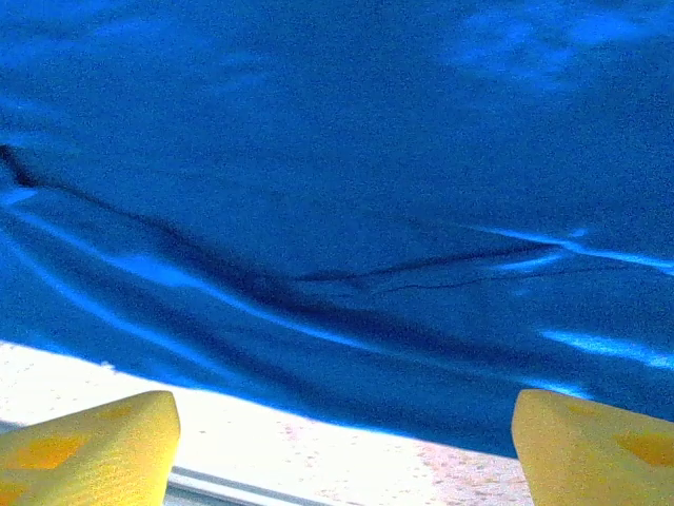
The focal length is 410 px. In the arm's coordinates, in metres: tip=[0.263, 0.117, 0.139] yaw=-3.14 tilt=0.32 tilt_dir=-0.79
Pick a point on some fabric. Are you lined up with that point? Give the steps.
Fabric: at (387, 216)
Spot straight below the gripper: (398, 267)
Offset right in the image ≈ -0.006 m
Offset up in the image ≈ 0.026 m
Image right, in the arm's axes = (cos(yaw), sin(yaw)) = (cos(-3.14), sin(-3.14)) = (-1.000, -0.002)
Image up, in the arm's axes = (-sin(yaw), cos(yaw)) = (0.002, -1.000)
Move = offset right × image right + offset up × image up = -0.006 × (-1.000, -0.002) + 0.026 × (0.002, -1.000) = (0.006, -0.026) m
Target = tip + move = (0.263, 0.117) + (0.006, -0.026) = (0.269, 0.091) m
Distance to move = √(0.006² + (-0.026)²) = 0.027 m
Lined up (within 0.02 m)? 0.027 ≥ 0.02, so no
